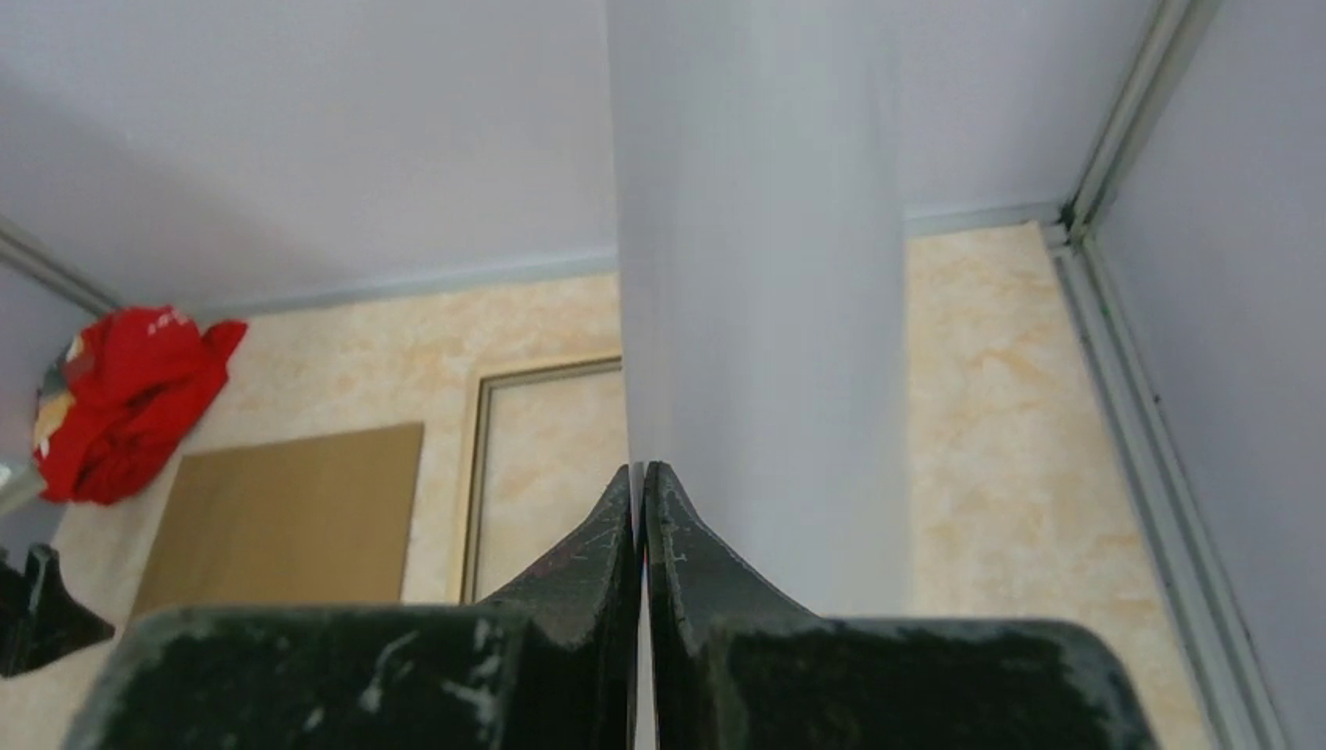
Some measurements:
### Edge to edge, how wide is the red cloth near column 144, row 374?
About 15.6 cm.

